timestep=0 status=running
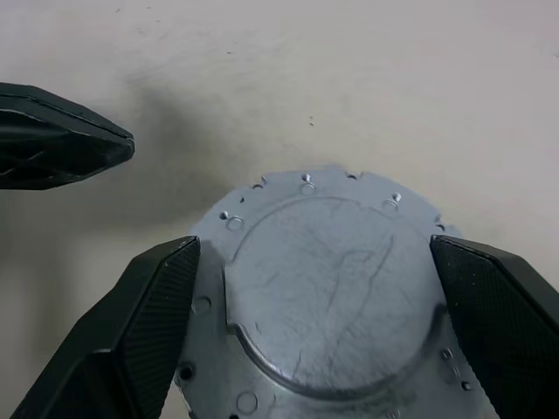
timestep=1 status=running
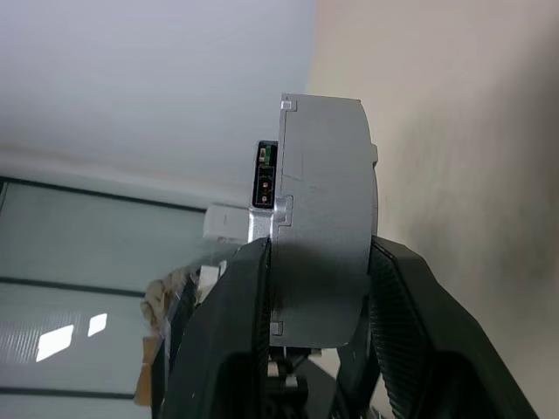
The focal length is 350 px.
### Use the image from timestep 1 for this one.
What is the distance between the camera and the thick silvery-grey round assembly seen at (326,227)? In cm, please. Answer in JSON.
{"result_cm": 9.0}

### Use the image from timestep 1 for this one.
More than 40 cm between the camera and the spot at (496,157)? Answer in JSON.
{"result": false}

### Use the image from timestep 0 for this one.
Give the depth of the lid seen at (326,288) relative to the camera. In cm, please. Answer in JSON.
{"result_cm": 9.1}

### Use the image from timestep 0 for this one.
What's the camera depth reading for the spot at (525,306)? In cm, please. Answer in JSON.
{"result_cm": 6.3}

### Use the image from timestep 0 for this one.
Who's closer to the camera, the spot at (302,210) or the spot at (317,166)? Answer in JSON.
{"result": "spot at (302,210)"}

